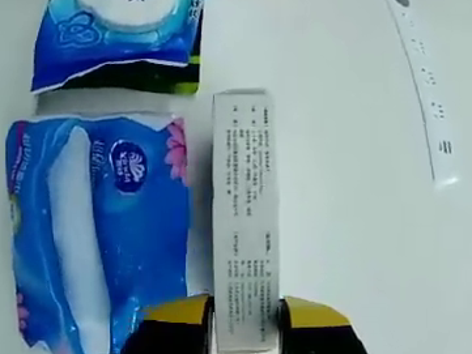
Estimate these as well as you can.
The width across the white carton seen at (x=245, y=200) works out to 2.6 cm.
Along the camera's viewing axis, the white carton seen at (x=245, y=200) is 11.2 cm out.
